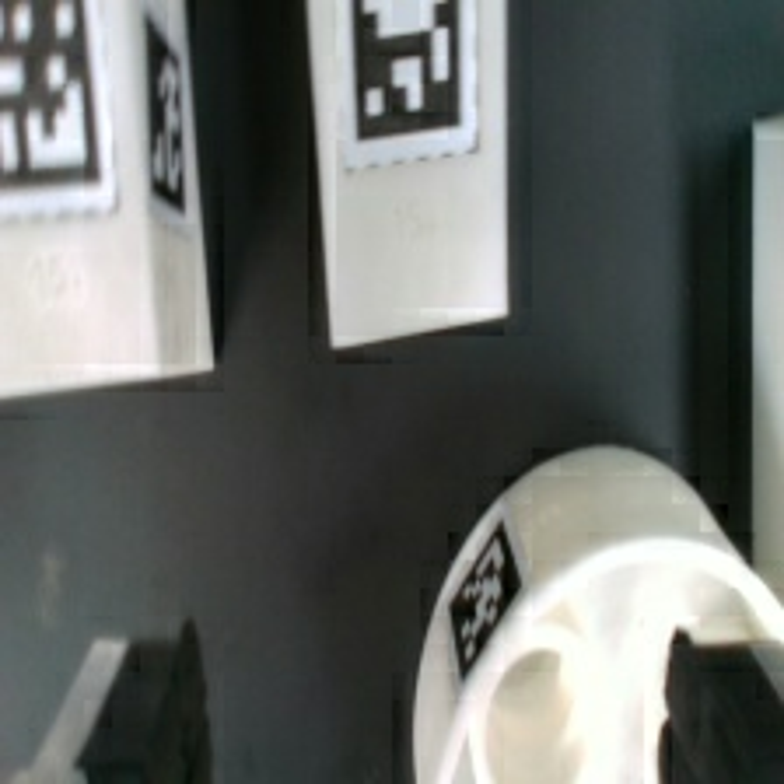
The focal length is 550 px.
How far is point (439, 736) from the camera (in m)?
0.138
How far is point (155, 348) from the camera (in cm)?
10.7
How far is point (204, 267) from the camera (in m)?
0.134
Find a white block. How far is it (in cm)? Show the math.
Position in the image: (414, 183)
Endpoints: (320, 173), (505, 173)
Apparent size = 505 - 320 = 185 px
Real size ≈ 3.5 cm
Distance from the camera = focal length · real size / apparent size = 550 · 3.5 / 185 = 10.4 cm
